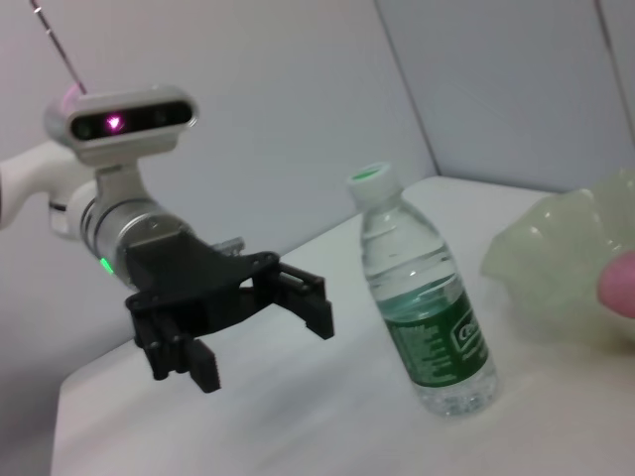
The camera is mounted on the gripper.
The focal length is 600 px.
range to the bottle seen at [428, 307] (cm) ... 38.7
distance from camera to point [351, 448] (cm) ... 42.9
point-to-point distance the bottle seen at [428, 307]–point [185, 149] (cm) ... 50.0
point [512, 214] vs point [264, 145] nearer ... point [512, 214]
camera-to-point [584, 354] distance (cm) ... 42.0
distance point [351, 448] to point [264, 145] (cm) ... 49.5
